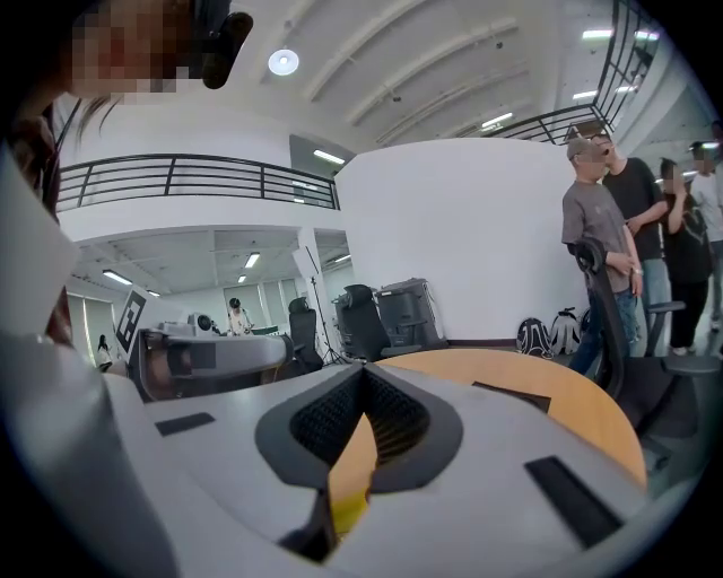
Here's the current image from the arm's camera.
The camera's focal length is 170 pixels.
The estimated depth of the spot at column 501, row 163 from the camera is 1.402 metres.
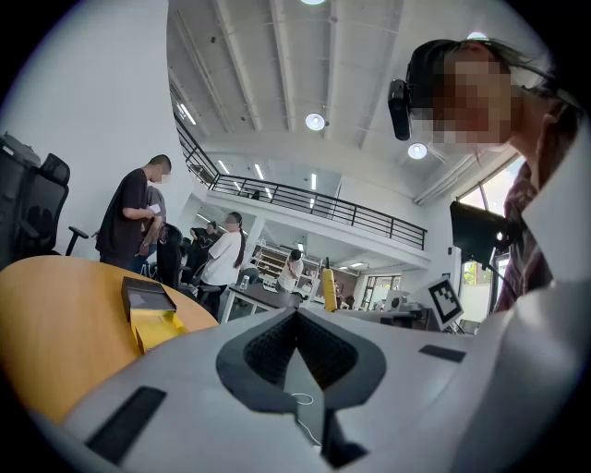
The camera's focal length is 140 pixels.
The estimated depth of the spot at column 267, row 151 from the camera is 5.077 metres.
